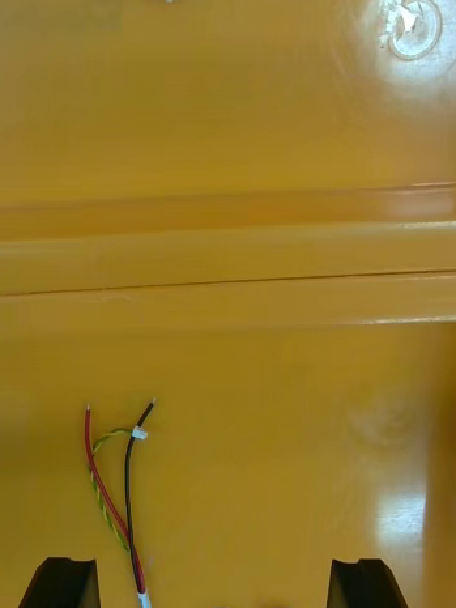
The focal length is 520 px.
What is the Euclidean distance between the point at [410, 585] and the point at [357, 313] (centimeters)? A rough figure will do.
=> Approx. 19 centimetres.
Range to the point at [263, 156] (centimeters)? A rough figure will do.
=> Approx. 20 centimetres.
Quick check: how far is the point at [396, 21] from the point at [258, 34] (centimeters)? A rough figure will do.
=> Approx. 5 centimetres.
What's the straight distance from the point at [251, 362] over to the point at [263, 156] (centimeters)? A rough figure will do.
=> Approx. 8 centimetres.
If I'm looking through this camera, how far away is the point at [357, 313] (centimeters)? A rough figure will do.
=> Approx. 15 centimetres.
Check: the point at [396, 21] nearer than 39 centimetres to camera? (yes/no)
=> Yes.
